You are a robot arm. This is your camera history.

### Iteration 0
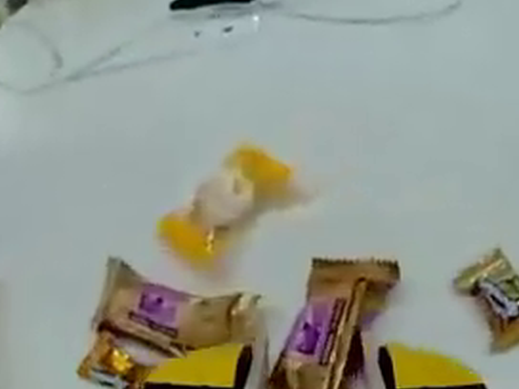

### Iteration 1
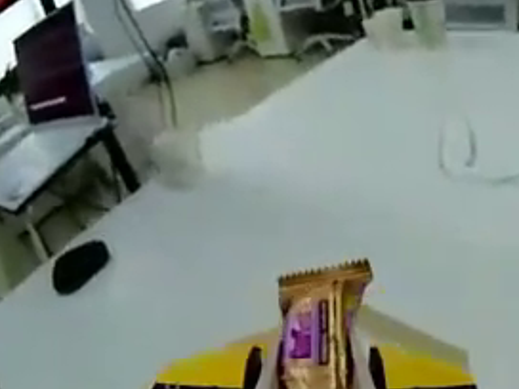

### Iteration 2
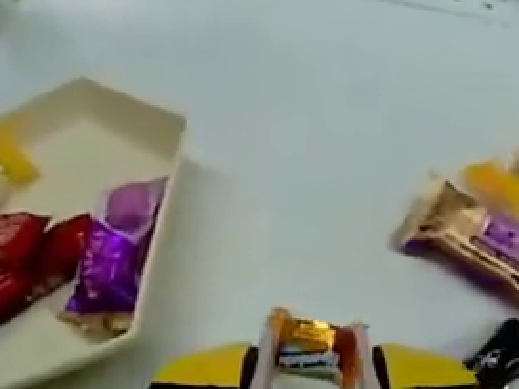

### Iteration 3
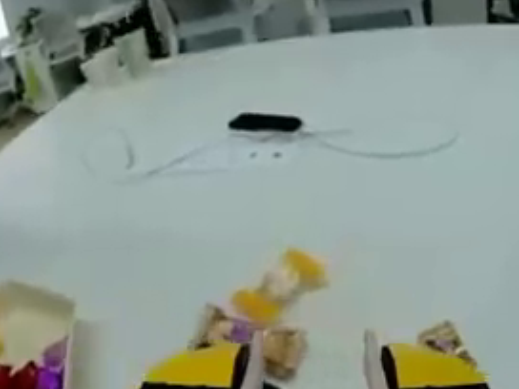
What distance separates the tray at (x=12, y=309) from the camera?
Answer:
about 36.5 cm
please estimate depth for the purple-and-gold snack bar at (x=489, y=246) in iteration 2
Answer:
about 14.5 cm
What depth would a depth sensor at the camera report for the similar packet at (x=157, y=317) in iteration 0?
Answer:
about 16.5 cm
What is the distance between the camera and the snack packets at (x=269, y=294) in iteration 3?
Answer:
about 31.2 cm
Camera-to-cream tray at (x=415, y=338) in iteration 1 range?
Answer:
about 27.4 cm
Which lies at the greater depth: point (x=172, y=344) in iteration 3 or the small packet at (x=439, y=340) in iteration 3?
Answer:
point (x=172, y=344) in iteration 3
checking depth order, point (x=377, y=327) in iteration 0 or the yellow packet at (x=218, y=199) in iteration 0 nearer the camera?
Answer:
point (x=377, y=327) in iteration 0
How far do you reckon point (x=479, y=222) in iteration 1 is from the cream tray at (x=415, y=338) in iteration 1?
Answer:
about 17.2 cm
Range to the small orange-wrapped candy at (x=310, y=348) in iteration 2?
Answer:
about 13.6 cm
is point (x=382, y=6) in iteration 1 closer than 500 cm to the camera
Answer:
yes
